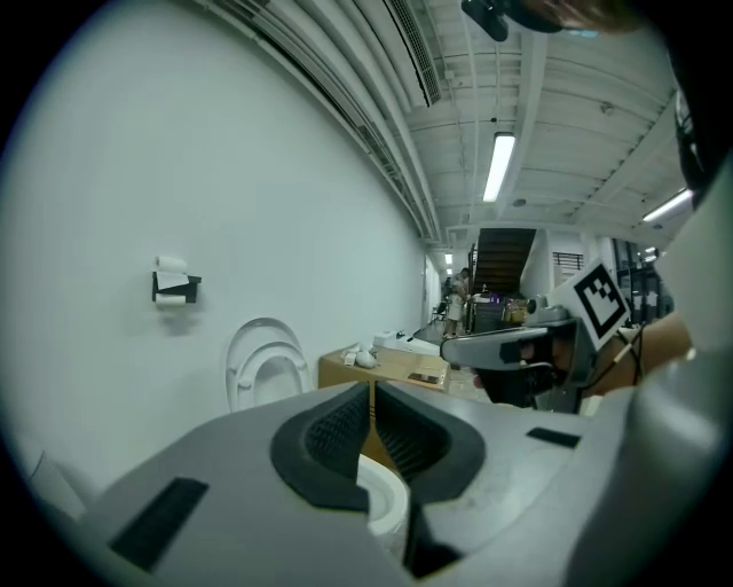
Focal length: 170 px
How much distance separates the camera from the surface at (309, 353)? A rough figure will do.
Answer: The distance from the camera to the surface at (309, 353) is 1059 mm.
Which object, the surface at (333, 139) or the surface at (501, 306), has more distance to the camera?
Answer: Measured from the camera, the farther of the surface at (333, 139) and the surface at (501, 306) is the surface at (501, 306).
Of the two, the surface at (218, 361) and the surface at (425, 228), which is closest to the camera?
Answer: The surface at (218, 361) and the surface at (425, 228) differ in depth, and the closer of them is the surface at (218, 361).
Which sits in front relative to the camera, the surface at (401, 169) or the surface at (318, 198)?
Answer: Checking the surface at (401, 169) against the surface at (318, 198), the one with less depth is the surface at (318, 198).
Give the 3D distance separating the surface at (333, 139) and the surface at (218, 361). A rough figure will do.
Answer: The Euclidean distance from the surface at (333, 139) to the surface at (218, 361) measures 1699 mm.
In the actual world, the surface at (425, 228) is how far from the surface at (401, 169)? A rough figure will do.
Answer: The distance separating the surface at (425, 228) and the surface at (401, 169) is roughly 1910 mm.
